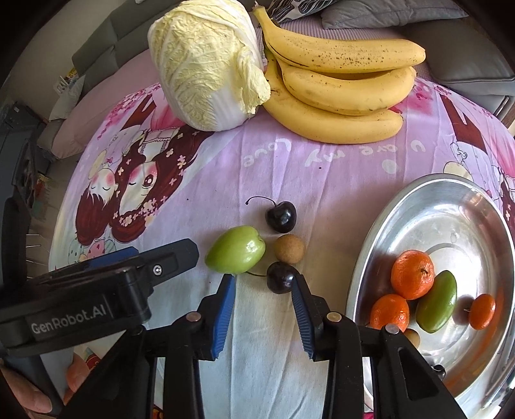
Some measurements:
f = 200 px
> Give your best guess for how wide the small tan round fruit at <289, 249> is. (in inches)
1.1 inches
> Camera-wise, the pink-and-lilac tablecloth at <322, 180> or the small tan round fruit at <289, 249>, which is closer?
the small tan round fruit
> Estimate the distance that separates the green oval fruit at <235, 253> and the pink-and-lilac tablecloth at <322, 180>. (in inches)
4.3 inches
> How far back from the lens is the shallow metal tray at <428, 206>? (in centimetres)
14.2 centimetres
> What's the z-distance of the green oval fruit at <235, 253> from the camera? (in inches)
6.2 inches
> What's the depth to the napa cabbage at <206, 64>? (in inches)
4.6 inches
